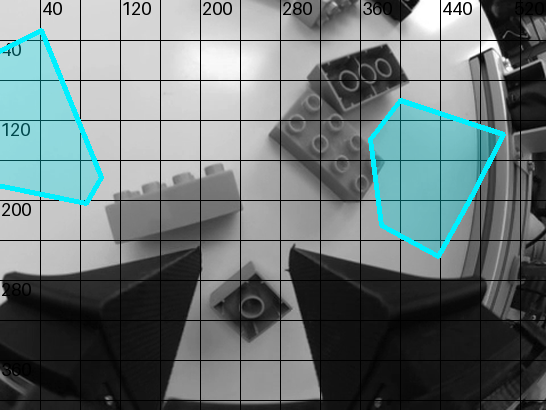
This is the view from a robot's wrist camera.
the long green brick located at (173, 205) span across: 20mm
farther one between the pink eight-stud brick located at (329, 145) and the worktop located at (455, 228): the worktop
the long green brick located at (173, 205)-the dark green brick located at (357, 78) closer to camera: the long green brick
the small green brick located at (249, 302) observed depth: 130mm
